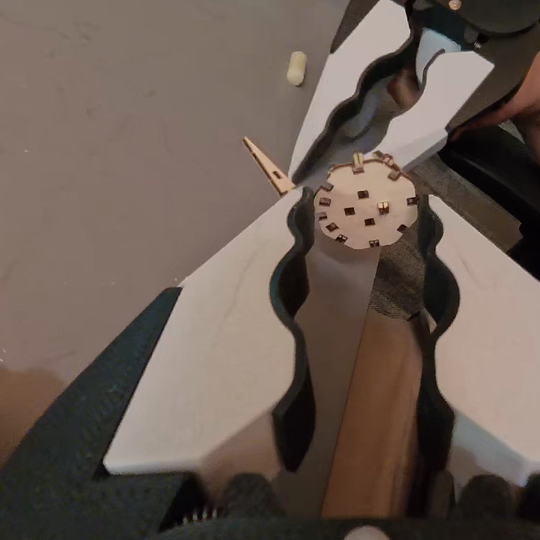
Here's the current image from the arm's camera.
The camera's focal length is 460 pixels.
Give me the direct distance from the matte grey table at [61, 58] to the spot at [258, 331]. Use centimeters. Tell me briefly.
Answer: Somewhere around 16.3 cm.
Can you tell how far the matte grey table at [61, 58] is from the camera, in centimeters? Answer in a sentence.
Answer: It's roughly 19.7 cm from the lens.
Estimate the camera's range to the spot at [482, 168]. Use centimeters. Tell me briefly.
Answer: 31.6 cm, roughly.
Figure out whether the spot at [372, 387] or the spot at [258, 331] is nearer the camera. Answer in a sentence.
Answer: The closer one is the spot at [258, 331].
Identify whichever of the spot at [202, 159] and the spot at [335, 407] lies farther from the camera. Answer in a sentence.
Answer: I'd go with the spot at [202, 159].
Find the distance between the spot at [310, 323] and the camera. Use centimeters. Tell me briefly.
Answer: Maybe 18.7 cm.
